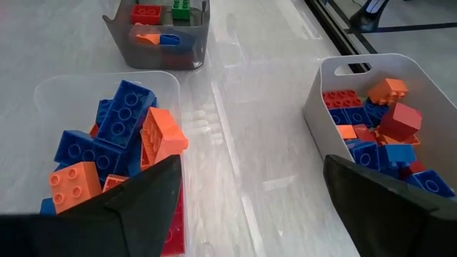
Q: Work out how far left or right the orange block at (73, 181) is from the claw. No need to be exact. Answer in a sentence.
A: The sideways correction needed to align the end effector with the orange block at (73, 181) is 14cm left.
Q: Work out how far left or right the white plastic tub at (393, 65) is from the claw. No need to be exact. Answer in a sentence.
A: The sideways correction needed to align the end effector with the white plastic tub at (393, 65) is 21cm right.
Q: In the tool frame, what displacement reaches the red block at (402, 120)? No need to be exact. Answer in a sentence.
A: Using the gripper's own axes, the move from the fingertips to the red block at (402, 120) is 19cm right, 3cm down and 16cm forward.
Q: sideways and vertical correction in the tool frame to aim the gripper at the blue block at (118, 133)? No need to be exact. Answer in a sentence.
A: The in-plane displacement from the gripper axis to the blue block at (118, 133) amounts to 12cm left and 3cm down.
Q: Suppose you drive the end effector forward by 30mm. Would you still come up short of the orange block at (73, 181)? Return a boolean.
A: True
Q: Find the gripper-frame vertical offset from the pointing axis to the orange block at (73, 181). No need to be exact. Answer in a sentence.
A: In the end effector's frame, the vertical correction needed to align with the orange block at (73, 181) is 6cm down.
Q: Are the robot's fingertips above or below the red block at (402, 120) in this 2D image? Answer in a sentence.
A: The robot's fingertips appear below the red block at (402, 120) in the 2D image.
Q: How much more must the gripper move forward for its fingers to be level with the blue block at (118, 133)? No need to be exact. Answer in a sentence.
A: Only counting the approach direction, the blue block at (118, 133) is forward of the fingertip plane by 12cm.
